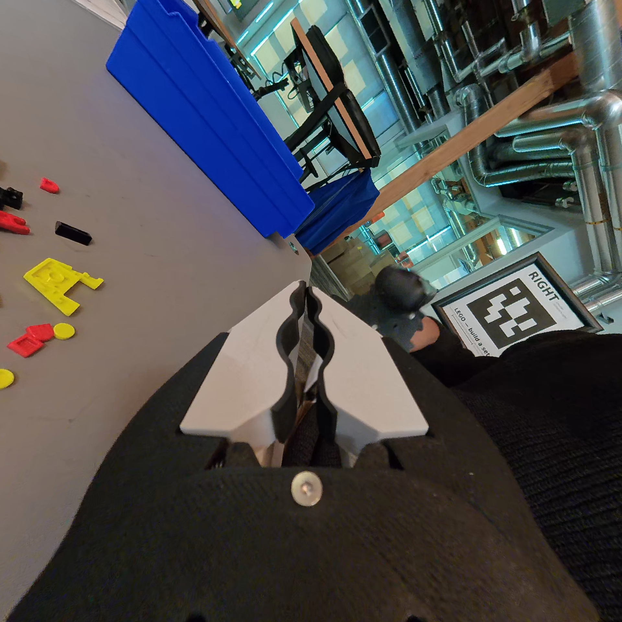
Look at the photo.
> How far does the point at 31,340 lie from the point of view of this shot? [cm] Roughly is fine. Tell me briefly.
The point at 31,340 sits 11 cm from the camera.
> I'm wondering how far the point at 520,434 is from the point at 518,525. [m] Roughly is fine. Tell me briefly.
From the point at 518,525 to the point at 520,434 it is 0.21 m.
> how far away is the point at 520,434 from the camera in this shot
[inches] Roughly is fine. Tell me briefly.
The camera is separated from the point at 520,434 by 8 in.
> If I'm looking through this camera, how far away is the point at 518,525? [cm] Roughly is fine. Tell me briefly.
From the lens, the point at 518,525 is about 5 cm away.
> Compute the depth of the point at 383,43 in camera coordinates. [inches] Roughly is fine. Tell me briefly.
In camera coordinates, the point at 383,43 has a depth of 175 in.
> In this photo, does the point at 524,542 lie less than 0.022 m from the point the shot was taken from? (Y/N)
N
